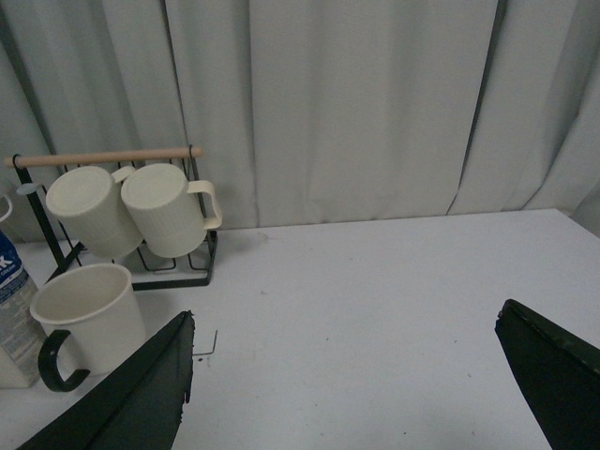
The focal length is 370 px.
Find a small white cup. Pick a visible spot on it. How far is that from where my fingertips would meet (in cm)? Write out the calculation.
Where the fingertips would meet: pixel (329, 313), depth: about 10.0 cm
Small white cup: pixel (84, 201), depth: about 42.1 cm
Ahead = object depth - fingertip depth = 42.1 - 10.0 = 32.1 cm
Right of the fingertips: about -25.2 cm
Down from the fingertips: about -5.5 cm
Total distance = sqrt(ahead^2 + right^2 + down^2) = sqrt(32.1^2 + (-25.2)^2 + (-5.5)^2) = 41.2 cm
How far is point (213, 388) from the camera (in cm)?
38.4
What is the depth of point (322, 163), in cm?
58.2
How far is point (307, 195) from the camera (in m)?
0.62
